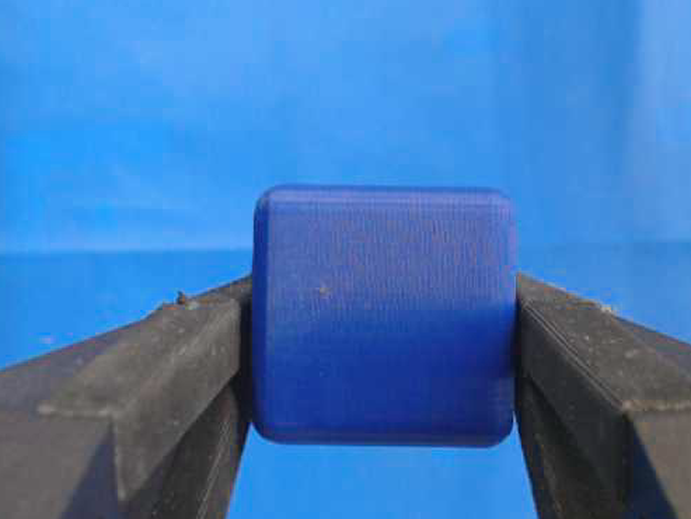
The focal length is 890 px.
Along the viewing direction, how far away is the block near x=384, y=313? Answer in centimetres. Format: JSON
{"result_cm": 14.4}
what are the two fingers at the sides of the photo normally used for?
grabbing and holding things
Estimate the real-world distance between pixel x=485, y=28 and the block near x=384, y=313. Answer in centimetres. Format: JSON
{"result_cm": 29.3}
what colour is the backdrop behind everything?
bright blue
Is pixel x=348, y=400 set back farther from the camera than pixel x=240, y=497? Format: JSON
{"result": false}
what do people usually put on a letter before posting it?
a stamp
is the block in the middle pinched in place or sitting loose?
it's pinched in place, with a finger on each side.
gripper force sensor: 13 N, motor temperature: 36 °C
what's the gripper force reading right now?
the gripper force sensor reads 13 N.
